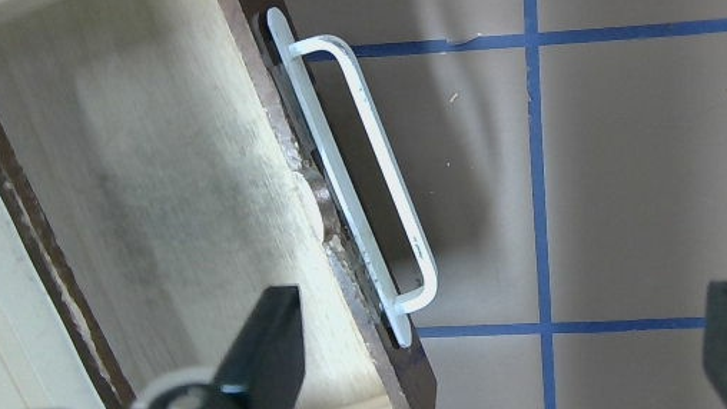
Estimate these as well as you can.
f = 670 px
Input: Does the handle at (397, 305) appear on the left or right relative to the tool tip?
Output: left
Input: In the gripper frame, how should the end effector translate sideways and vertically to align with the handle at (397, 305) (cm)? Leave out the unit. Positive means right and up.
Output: -4.9, -10.4
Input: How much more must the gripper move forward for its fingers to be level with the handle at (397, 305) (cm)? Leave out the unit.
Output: 20.3
